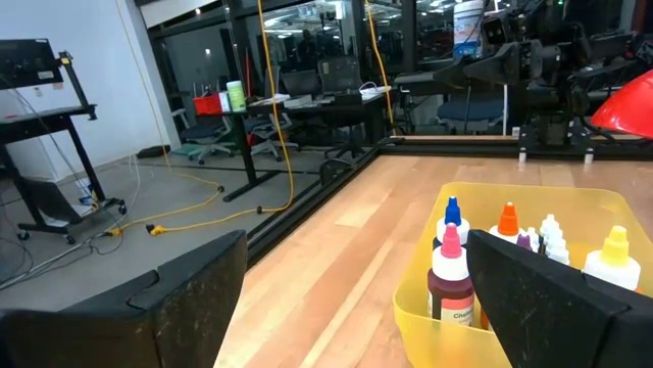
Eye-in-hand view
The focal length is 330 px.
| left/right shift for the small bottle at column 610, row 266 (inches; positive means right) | 6.7 |
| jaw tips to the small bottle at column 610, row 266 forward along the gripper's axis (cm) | 8.5 |
